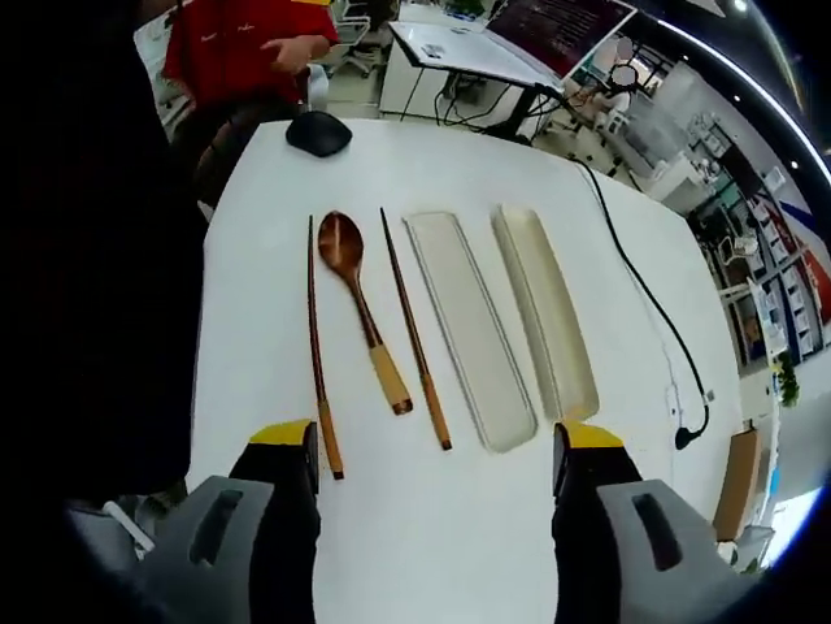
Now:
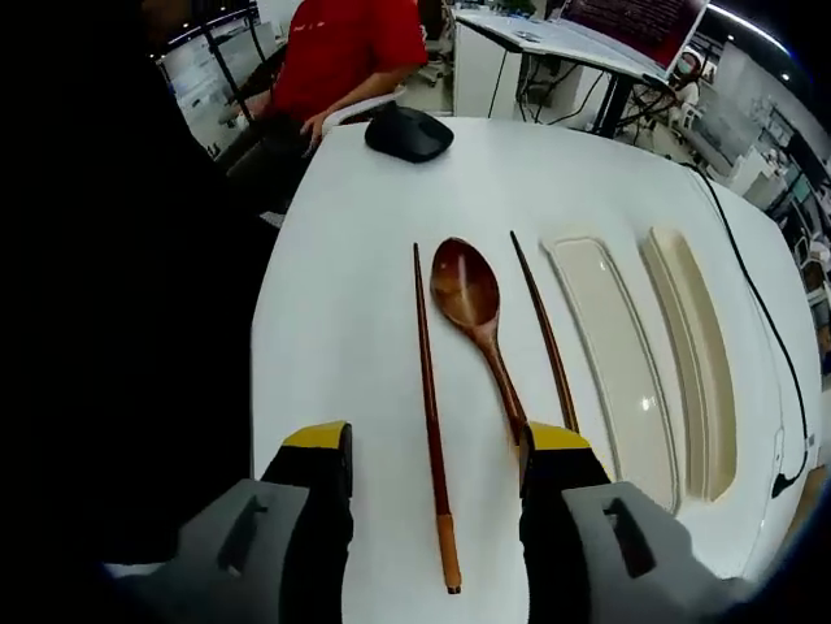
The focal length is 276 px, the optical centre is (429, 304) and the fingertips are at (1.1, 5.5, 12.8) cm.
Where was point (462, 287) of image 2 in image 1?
[336, 243]
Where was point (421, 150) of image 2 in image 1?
[325, 148]
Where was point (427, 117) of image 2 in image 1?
[335, 121]
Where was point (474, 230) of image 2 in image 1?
[356, 207]
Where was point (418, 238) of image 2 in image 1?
[313, 211]
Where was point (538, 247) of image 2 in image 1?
[400, 219]
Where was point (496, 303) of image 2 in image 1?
[360, 255]
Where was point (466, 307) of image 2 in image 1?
[338, 256]
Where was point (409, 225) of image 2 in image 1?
[309, 202]
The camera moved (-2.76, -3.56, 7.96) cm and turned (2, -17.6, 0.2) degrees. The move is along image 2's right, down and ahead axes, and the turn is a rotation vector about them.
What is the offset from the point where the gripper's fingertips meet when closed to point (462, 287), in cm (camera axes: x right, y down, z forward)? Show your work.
Same point in image 1: (336, 243)
Lens distortion: too large to triangulate
Estimated depth ≈ 16.5 cm
Right of the camera = (x − centre x) × depth ÷ focal length = (462 − 429) × 16.5 ÷ 276 = 2.0 cm
Down from the camera = (y − centre y) × depth ÷ focal length = (287 − 304) × 16.5 ÷ 276 = -1.0 cm
From the fingertips = (right, down, depth) − fingertips = (2.0, -1.0, 16.5) − (1.1, 5.5, 12.8) = (0.9, -6.5, 3.7) cm
If I closed now, would that point be between the fingertips? no
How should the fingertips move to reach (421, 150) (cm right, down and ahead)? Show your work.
Same point in image 1: (325, 148)
Lens distortion: too large to triangulate
Estimated depth ≈ 23.1 cm
Right of the camera ≈ -0.8 cm
Down from the camera ≈ -14.6 cm
From the fingertips = (right, down, depth) − fingertips = (-0.8, -14.6, 23.1) − (1.1, 5.5, 12.8) = (-1.9, -20.1, 10.3) cm
If I closed now, would that point be between the fingertips? no
